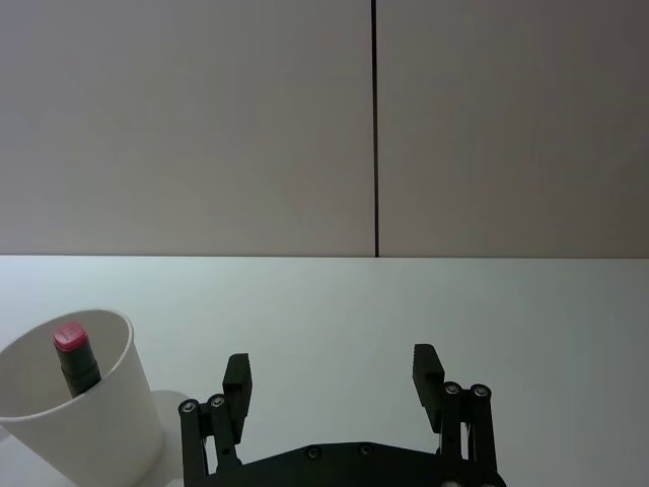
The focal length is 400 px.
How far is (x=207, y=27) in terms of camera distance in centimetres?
38.0

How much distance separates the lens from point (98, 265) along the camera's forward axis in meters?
0.54

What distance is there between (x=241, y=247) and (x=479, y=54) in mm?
351

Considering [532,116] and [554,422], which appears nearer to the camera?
[554,422]

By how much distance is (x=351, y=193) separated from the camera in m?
0.47

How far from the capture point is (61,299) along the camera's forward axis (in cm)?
48.8

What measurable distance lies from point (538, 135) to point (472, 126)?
2.66 inches

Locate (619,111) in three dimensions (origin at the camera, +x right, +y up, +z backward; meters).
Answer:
(0.282, 0.126, -0.376)

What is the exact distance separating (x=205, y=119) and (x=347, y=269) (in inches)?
9.27

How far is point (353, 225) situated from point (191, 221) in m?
0.21

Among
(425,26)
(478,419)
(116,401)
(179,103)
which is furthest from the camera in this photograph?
(179,103)

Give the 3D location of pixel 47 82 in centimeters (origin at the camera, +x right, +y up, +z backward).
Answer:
(-30.1, 17.7, -43.3)

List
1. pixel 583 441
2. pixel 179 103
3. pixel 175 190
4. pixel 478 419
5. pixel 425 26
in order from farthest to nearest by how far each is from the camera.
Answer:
pixel 175 190
pixel 179 103
pixel 425 26
pixel 583 441
pixel 478 419

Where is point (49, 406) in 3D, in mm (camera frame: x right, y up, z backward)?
(-193, -115, -280)

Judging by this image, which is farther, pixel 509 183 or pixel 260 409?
pixel 509 183

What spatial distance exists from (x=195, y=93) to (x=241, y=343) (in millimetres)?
265

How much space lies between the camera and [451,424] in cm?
12.9

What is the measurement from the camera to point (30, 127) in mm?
468

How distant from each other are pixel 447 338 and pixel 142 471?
11.25 inches

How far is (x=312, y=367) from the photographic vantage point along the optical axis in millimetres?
375

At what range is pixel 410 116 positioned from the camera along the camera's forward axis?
40.5 cm

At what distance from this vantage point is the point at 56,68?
1.386 ft

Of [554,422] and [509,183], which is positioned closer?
[554,422]
